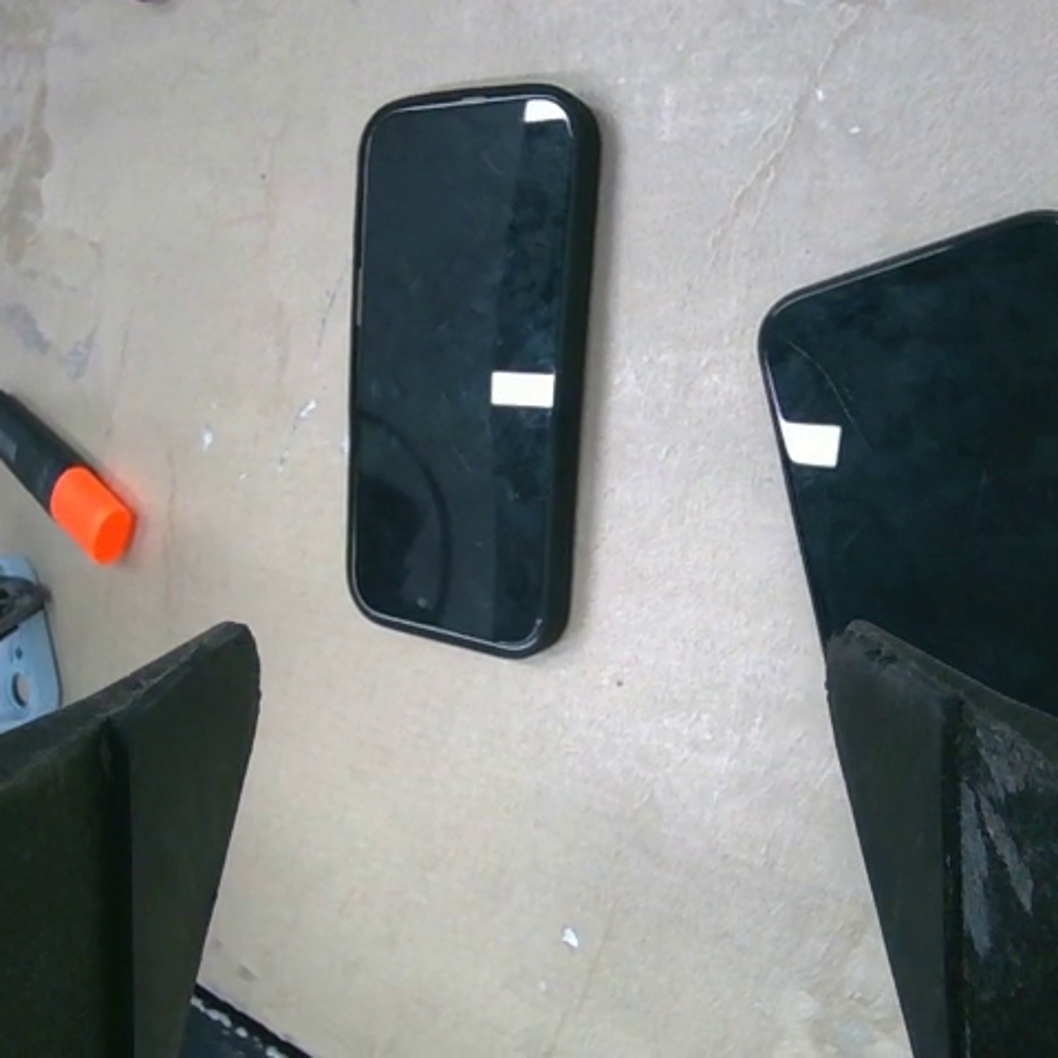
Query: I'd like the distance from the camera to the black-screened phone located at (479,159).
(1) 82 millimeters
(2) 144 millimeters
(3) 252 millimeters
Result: 3
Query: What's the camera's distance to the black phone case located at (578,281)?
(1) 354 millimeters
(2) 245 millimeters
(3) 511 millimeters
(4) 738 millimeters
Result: 2
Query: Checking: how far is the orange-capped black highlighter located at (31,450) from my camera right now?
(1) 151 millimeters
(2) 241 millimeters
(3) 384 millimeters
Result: 3
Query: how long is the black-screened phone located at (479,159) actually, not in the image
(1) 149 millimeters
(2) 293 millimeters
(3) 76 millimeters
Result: 1
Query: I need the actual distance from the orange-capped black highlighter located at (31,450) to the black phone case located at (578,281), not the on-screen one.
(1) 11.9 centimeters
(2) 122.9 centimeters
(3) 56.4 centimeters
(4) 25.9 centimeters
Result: 4
